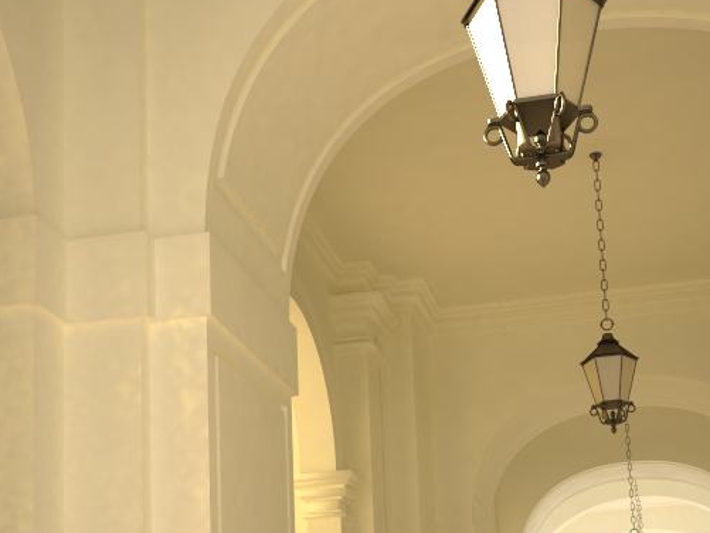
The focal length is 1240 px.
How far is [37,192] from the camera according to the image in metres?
6.30

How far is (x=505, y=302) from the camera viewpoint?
1475 cm

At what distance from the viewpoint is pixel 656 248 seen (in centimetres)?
1343

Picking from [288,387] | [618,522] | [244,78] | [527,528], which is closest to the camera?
[244,78]

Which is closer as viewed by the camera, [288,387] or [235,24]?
[235,24]

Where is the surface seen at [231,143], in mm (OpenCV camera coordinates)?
(-633, -606, 6811)

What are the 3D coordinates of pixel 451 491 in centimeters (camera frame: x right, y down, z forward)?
(111, 256, 1428)

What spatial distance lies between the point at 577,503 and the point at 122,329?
730 inches

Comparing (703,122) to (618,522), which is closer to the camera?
(703,122)

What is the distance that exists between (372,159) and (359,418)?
9.54ft

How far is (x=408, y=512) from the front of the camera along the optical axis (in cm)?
1330

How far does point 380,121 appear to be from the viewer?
10.9 metres

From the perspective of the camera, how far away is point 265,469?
6824mm

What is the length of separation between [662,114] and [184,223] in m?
5.64

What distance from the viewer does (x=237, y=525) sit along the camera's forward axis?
624cm

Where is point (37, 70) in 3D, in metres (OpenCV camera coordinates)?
(-1.53, -0.91, 6.53)

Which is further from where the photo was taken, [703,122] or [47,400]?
[703,122]

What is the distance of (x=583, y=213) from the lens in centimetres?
1259

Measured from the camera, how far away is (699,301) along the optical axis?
14.3m

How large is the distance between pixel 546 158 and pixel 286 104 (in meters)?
3.09

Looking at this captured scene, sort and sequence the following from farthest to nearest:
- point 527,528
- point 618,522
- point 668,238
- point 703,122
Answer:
point 618,522 > point 527,528 > point 668,238 > point 703,122

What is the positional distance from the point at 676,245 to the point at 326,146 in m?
6.53

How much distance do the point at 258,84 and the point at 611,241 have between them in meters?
7.08
